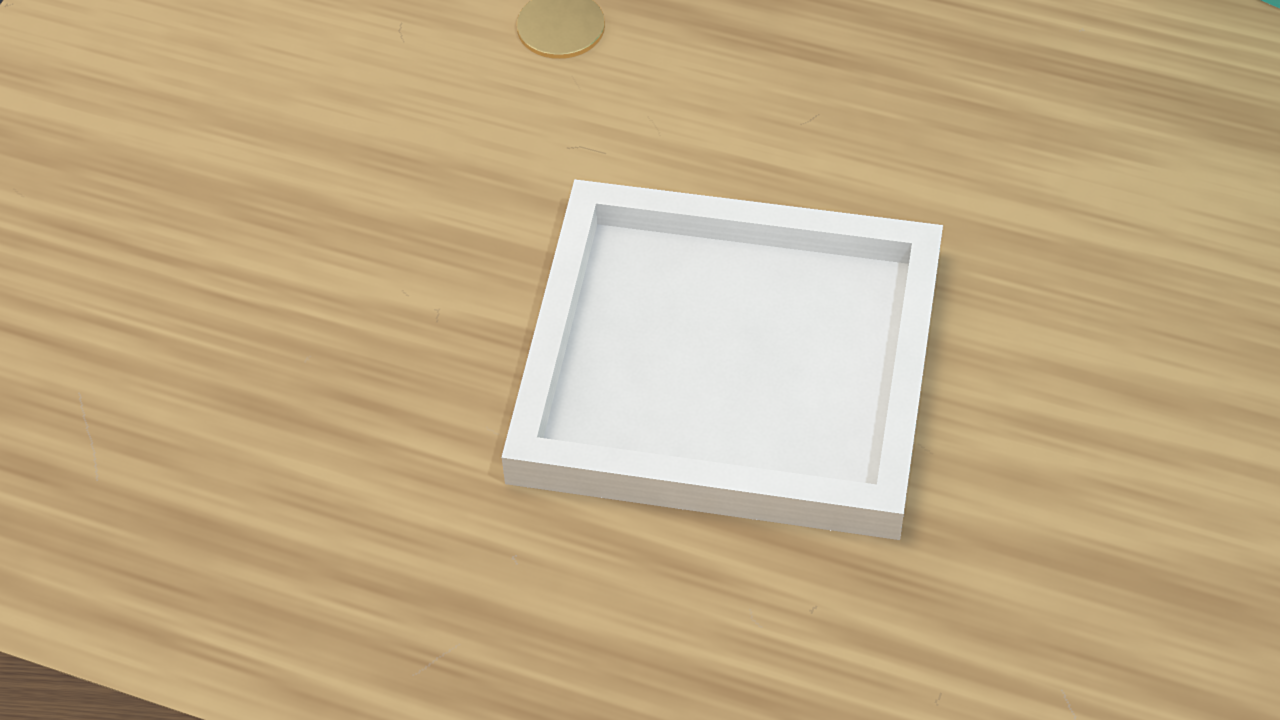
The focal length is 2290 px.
What's the camera's distance to the tray near (728,359)?
Options: 54.5 centimeters | 25.6 centimeters | 12.1 centimeters
54.5 centimeters
How far from the spot at pixel (941,277) is the coin near (560,27)?
Options: 25.0 centimeters | 6.6 centimeters | 12.8 centimeters
12.8 centimeters
How far off is the coin near (560,27) from whoever took this picture?
Options: 96.7 centimeters | 61.3 centimeters | 38.8 centimeters
61.3 centimeters
Distance of the spot at pixel (644,290) from the lens?
Options: 80.4 centimeters | 38.8 centimeters | 115.8 centimeters | 55.8 centimeters
55.8 centimeters
how far away is the spot at pixel (937,365) from the camera in this shot
Options: 140.5 centimeters | 87.6 centimeters | 54.7 centimeters
54.7 centimeters
what is distance of the spot at pixel (1198,354) to the camera
Options: 119.6 centimeters | 261.9 centimeters | 54.7 centimeters
54.7 centimeters
